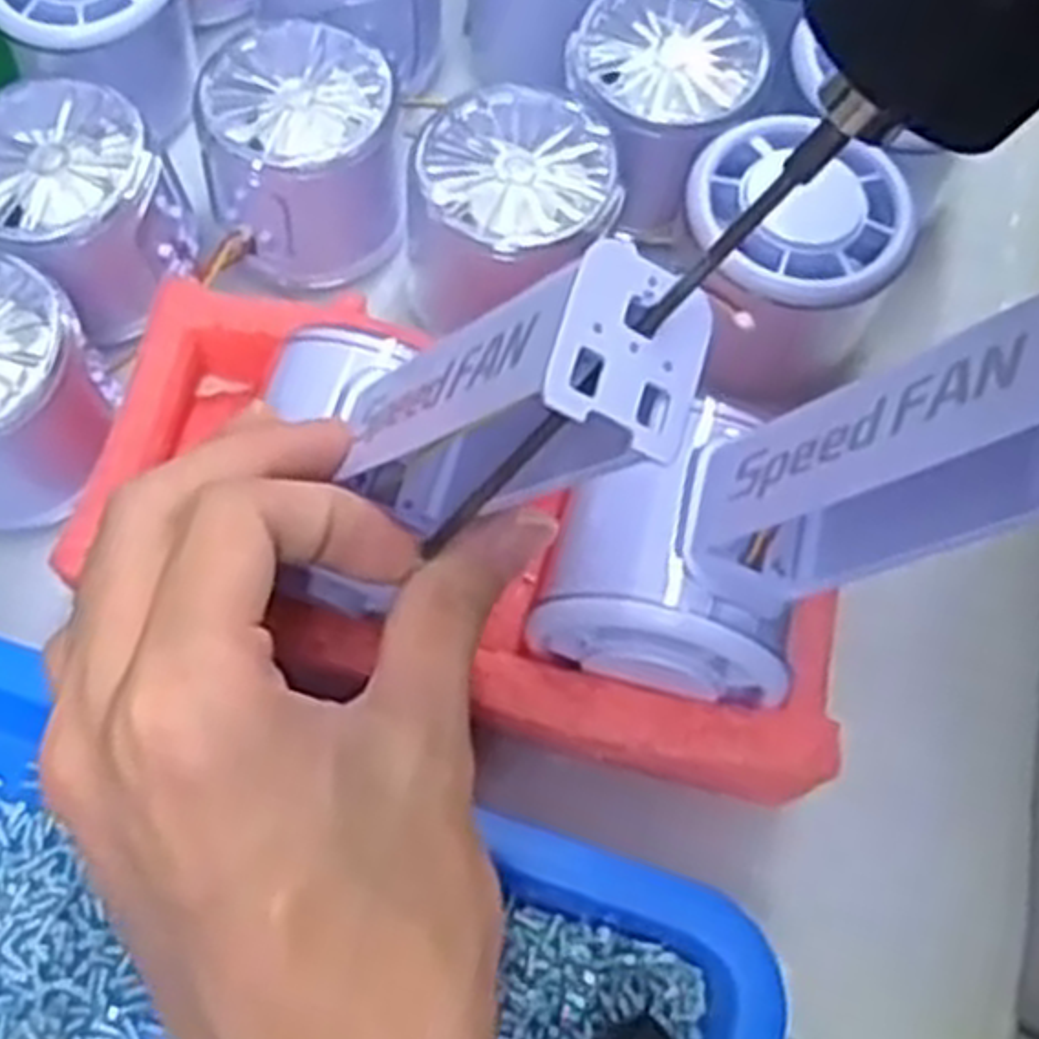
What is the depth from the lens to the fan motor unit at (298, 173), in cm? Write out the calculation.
Opposite edges: (298, 20), (298, 291)
True size across the line of sight ≈ 7.8 cm
Size in the image = 291 − 20 = 271 px
Focal length ≈ 1380 px
Distance from the camera = focal length × true size ÷ size in the image = 1380 × 7.8 ÷ 271 = 39.7 cm
